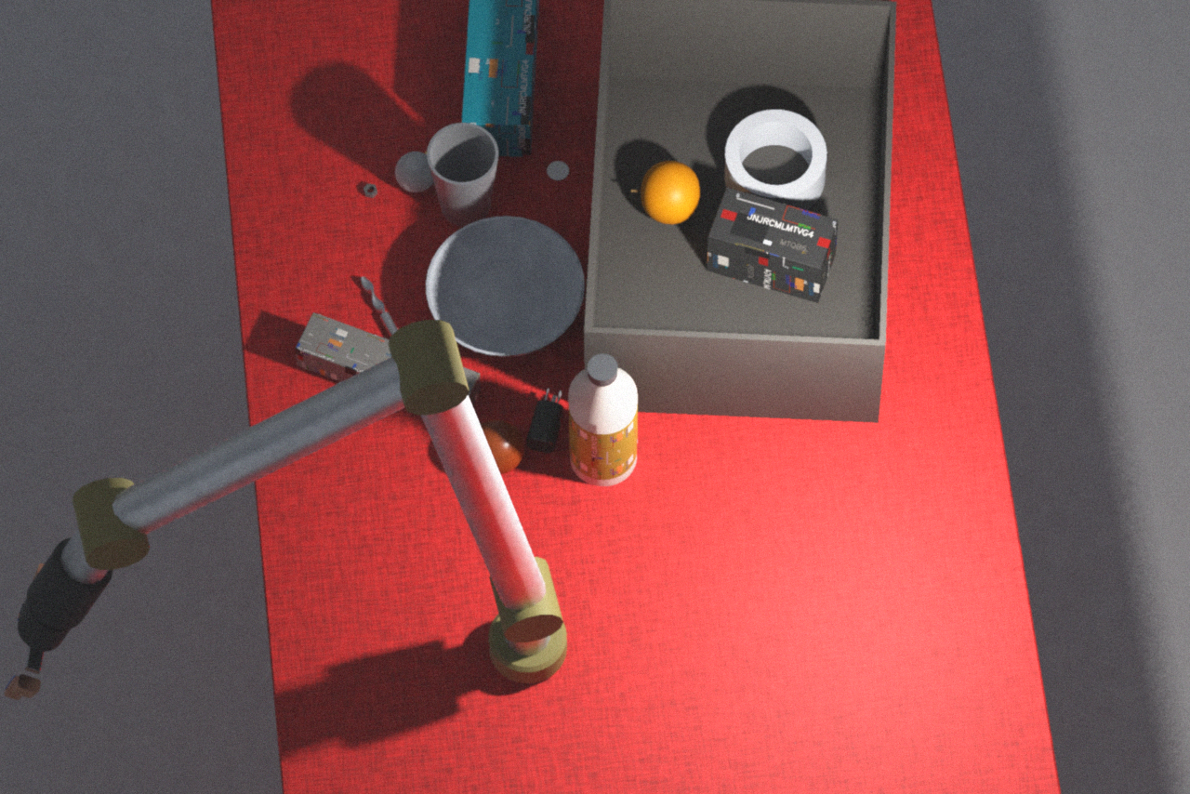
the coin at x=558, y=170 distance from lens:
18.3 feet
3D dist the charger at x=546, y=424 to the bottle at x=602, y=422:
0.5 feet
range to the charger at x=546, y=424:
17.8 feet
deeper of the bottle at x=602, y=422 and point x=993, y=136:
Point x=993, y=136
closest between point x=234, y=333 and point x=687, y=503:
Point x=687, y=503
